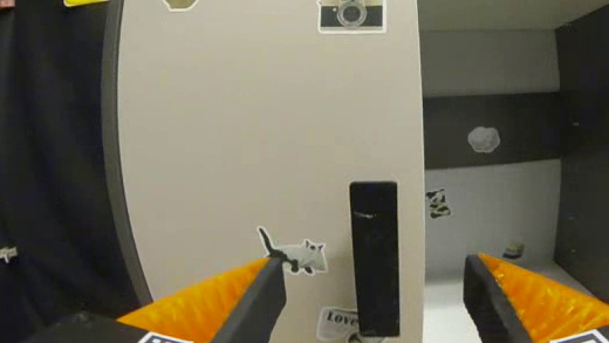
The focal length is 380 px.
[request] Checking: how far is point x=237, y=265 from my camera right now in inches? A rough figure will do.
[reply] 12
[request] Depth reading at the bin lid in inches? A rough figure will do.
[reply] No bin lid in view
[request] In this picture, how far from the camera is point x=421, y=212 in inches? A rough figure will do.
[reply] 10
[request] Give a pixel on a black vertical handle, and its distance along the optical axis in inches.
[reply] x=375, y=258, 10 inches
